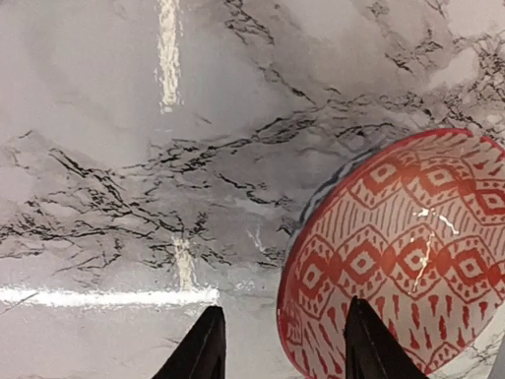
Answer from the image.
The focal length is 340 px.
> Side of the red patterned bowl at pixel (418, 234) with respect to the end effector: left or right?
right
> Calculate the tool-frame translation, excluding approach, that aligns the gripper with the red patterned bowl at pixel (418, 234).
right 71 millimeters; down 22 millimeters
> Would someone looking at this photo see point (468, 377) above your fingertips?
no
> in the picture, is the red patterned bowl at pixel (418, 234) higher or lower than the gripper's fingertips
higher
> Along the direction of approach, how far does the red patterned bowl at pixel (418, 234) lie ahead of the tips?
63 millimeters
